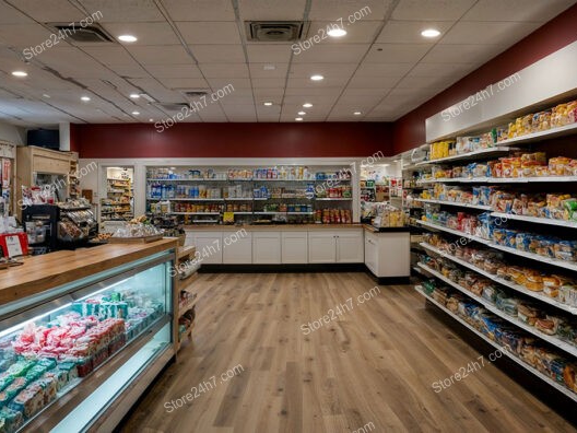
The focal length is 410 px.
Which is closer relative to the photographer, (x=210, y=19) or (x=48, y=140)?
(x=210, y=19)

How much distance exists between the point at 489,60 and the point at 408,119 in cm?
320

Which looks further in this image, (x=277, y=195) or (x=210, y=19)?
(x=277, y=195)

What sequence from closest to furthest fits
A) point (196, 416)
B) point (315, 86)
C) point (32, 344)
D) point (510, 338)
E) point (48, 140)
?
1. point (32, 344)
2. point (196, 416)
3. point (510, 338)
4. point (315, 86)
5. point (48, 140)

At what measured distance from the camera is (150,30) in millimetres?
3972

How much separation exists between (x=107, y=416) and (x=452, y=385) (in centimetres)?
269

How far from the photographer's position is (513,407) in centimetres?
314

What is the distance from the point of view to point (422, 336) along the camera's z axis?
187 inches

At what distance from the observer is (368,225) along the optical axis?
8269 mm

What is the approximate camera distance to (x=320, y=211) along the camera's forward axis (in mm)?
9231

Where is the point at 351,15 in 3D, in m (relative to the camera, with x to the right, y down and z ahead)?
(0.56, -1.81, 3.76)

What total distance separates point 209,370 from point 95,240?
60.8 inches

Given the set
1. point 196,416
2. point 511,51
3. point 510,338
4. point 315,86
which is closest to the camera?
point 196,416

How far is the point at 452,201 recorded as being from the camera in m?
5.01

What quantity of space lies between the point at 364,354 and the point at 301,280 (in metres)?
3.86

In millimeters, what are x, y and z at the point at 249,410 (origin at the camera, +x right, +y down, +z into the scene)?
(-286, 1419, 3012)

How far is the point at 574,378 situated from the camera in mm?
2933

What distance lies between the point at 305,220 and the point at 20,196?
19.4 feet

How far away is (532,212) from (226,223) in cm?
651

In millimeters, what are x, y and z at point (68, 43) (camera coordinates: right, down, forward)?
(-2336, -1837, 4263)

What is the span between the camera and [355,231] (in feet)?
28.7

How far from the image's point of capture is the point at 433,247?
5651mm

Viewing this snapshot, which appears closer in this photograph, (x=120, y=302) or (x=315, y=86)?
(x=120, y=302)
